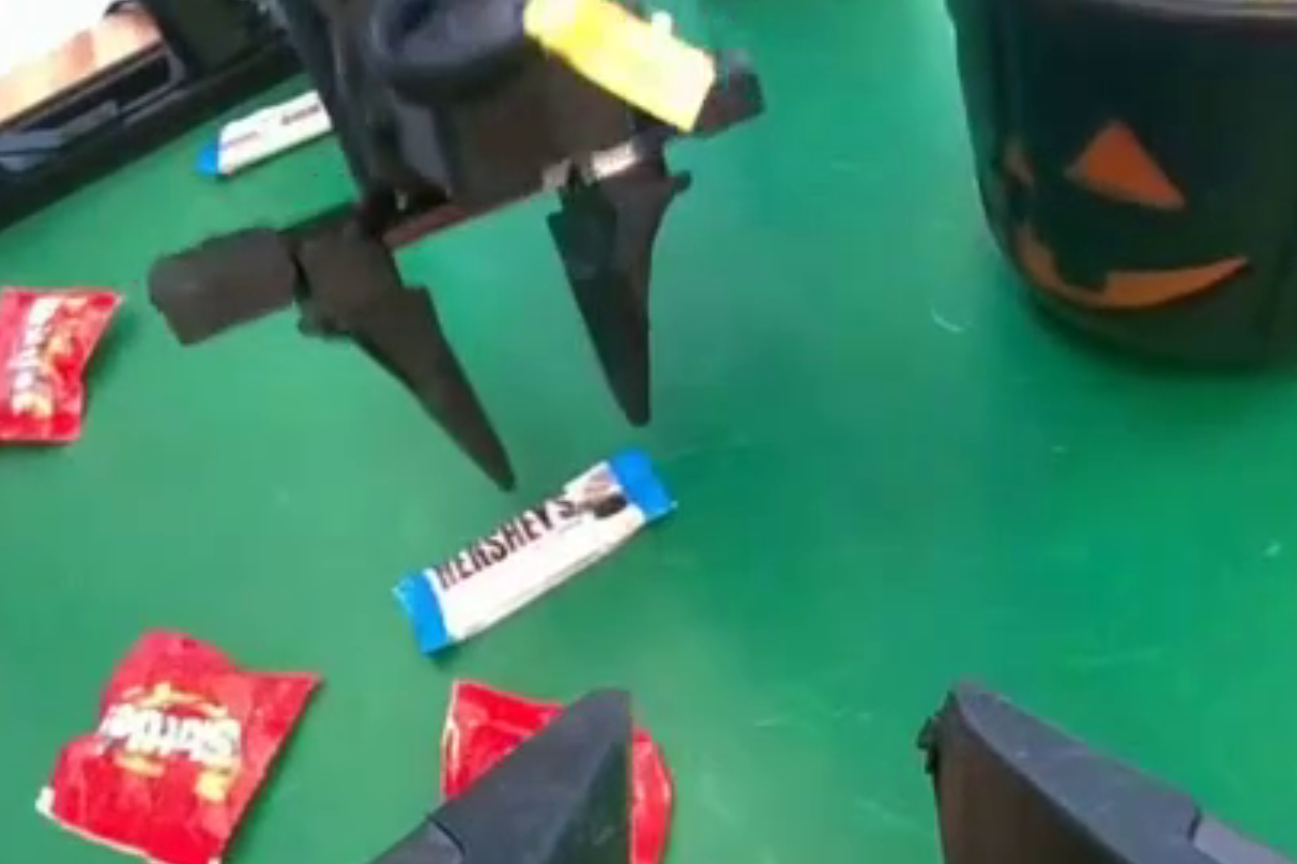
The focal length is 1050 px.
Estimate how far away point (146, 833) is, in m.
0.329
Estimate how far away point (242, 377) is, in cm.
43.9
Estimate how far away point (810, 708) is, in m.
0.300
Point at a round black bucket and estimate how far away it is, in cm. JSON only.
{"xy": [1266, 158], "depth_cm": 23.6}
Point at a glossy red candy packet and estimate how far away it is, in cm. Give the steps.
Position in the image: (158, 775)
Opposite edges: (123, 848), (221, 653)
Size in pixels = √((221 - 123)² + (848 - 653)²) = 218 px
Actual size ≈ 6.8 cm
Depth = focal length × actual size / size in pixels = 1050 × 6.8 / 218 = 32.8 cm
